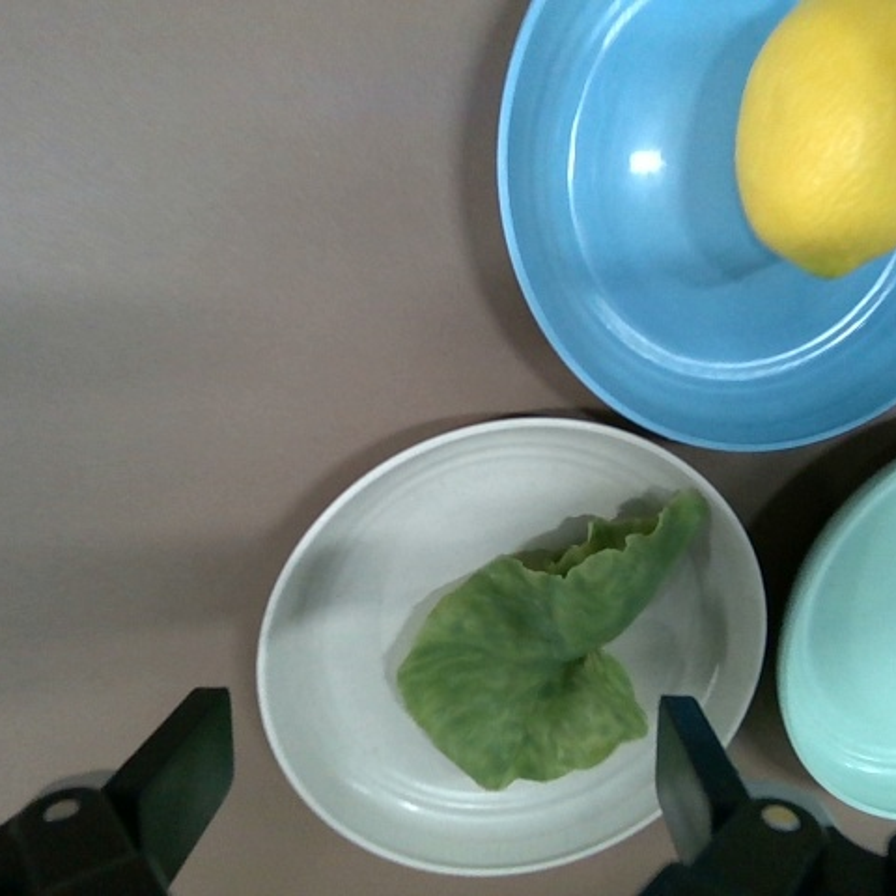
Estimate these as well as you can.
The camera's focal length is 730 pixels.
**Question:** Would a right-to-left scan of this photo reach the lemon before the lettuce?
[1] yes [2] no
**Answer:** 1

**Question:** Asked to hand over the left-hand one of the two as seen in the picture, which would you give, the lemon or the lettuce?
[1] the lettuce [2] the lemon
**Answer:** 1

